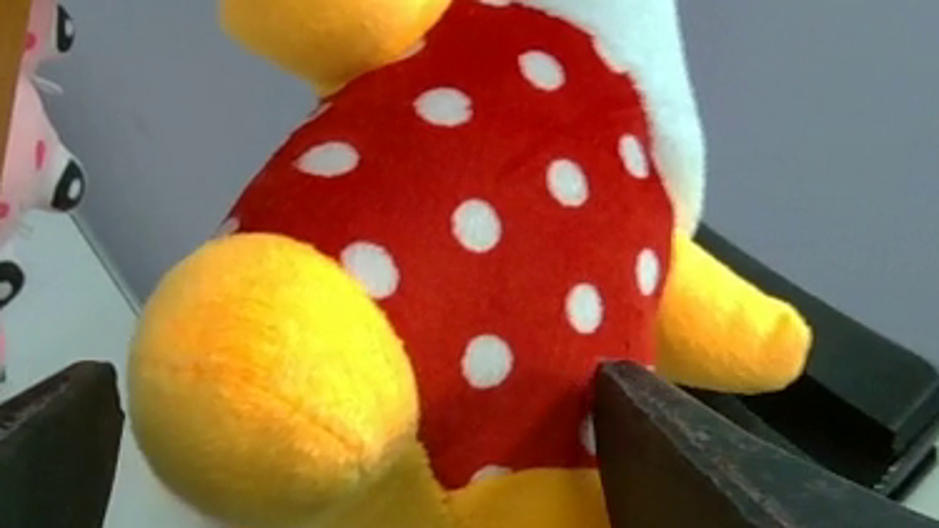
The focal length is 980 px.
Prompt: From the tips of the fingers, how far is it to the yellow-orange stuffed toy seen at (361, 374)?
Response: About 2.7 cm.

